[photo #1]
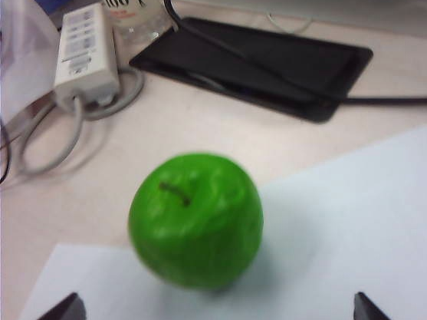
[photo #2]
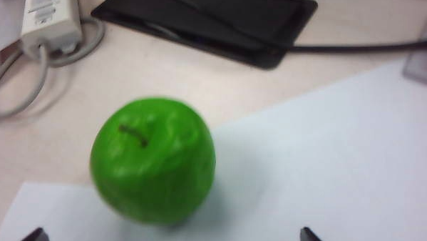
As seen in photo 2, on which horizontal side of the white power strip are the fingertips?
right
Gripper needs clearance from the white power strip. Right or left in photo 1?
right
